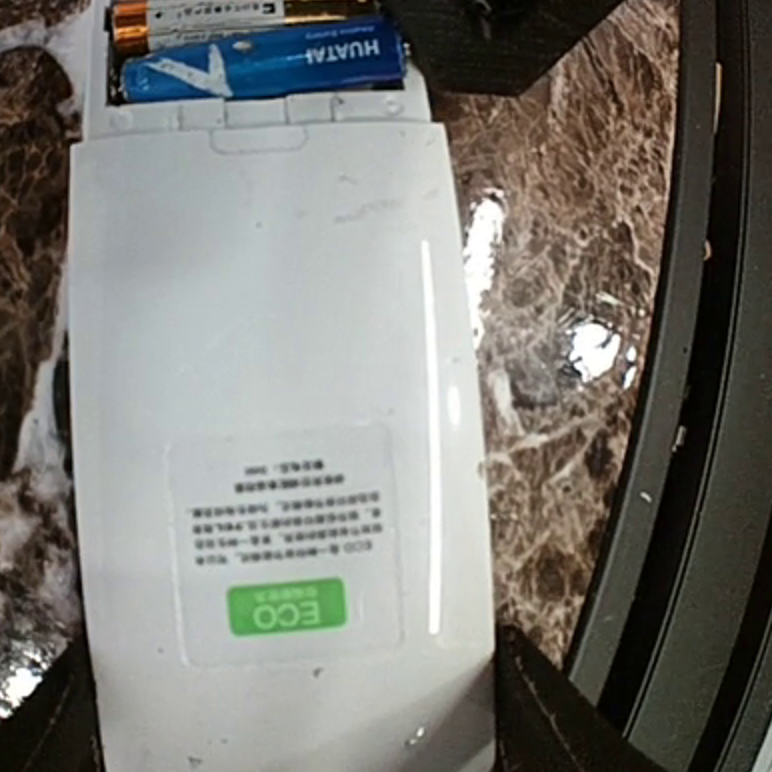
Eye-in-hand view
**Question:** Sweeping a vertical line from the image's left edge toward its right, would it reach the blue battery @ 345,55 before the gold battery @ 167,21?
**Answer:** no

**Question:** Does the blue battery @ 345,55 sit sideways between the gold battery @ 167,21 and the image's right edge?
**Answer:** yes

